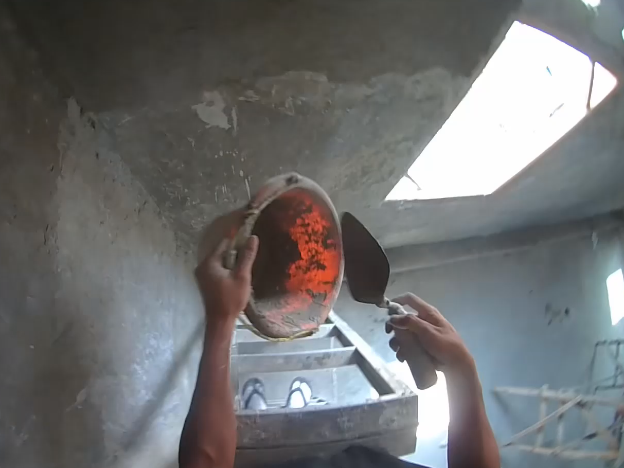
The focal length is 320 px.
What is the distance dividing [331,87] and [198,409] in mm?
701

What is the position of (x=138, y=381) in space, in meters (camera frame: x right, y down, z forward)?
(-0.491, 0.436, 0.751)

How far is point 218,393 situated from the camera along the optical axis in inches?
14.27

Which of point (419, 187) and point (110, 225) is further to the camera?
point (419, 187)

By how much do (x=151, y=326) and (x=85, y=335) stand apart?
0.451m

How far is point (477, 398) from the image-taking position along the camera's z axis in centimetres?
36.1

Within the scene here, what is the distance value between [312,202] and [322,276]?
0.525 ft

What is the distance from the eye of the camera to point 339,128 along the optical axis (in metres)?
0.865

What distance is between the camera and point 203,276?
40.9cm

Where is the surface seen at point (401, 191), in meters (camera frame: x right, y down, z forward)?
(0.453, -0.212, 1.538)

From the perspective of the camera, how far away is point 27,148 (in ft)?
1.133

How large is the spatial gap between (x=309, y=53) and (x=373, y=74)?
0.556 feet

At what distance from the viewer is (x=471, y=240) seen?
2.458m

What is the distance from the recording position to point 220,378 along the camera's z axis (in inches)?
14.71

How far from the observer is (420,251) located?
2.364 m

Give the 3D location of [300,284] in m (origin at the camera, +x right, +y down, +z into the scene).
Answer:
(-0.024, 0.109, 0.676)

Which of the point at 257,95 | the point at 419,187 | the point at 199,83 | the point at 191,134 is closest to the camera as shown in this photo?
the point at 199,83

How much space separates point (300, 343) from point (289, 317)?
1.725 meters

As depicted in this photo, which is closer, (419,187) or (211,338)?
(211,338)

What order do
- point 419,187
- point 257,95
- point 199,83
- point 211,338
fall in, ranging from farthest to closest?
point 419,187 → point 257,95 → point 199,83 → point 211,338

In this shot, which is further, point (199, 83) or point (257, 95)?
point (257, 95)

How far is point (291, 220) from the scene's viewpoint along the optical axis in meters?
0.675

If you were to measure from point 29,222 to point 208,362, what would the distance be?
37.4 cm
